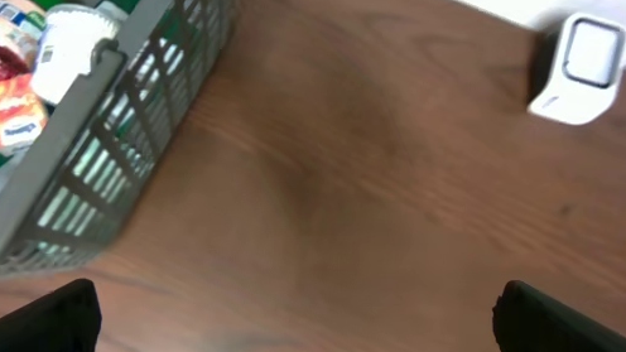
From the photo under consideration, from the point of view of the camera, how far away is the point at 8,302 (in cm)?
41.9

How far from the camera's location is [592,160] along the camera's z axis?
1.886 feet

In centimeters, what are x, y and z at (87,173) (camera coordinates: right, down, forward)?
(-14.0, -0.2, 25.0)

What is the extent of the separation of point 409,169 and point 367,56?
0.562 feet

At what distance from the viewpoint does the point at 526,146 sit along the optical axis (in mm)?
566

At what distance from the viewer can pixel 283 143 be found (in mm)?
513

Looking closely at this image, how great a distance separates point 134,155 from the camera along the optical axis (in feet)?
1.112

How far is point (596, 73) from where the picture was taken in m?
0.540

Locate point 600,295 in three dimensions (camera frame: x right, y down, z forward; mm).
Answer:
(352, 147, 518)

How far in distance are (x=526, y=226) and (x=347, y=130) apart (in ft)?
0.845

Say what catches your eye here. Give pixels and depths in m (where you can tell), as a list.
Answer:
- round red-rimmed container (5, 24): 0.391 m
- basket (133, 146)
- red-and-white packets (17, 120): 0.393 m
- white scanner (581, 70): 0.538 m

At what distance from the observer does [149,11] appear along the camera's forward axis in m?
0.226

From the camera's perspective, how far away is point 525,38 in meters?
0.623

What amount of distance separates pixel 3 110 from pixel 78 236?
0.188 m

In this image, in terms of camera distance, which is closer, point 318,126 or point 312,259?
point 312,259

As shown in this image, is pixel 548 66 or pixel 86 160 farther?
pixel 548 66

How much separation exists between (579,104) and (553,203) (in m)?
0.134

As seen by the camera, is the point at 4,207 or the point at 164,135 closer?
the point at 4,207
